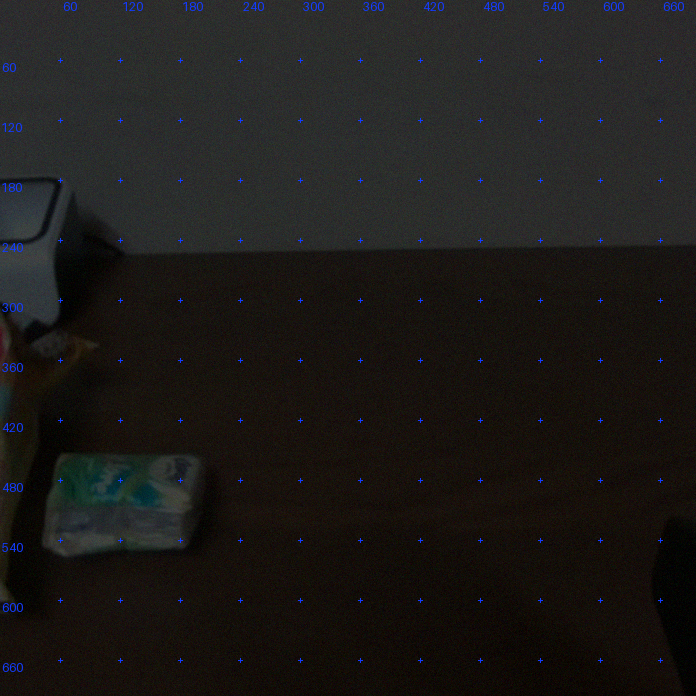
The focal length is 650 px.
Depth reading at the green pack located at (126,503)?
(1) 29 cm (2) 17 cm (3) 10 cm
(1) 29 cm
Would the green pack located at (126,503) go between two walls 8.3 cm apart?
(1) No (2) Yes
(2) Yes
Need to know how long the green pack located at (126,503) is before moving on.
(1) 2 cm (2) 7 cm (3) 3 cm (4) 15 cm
(2) 7 cm
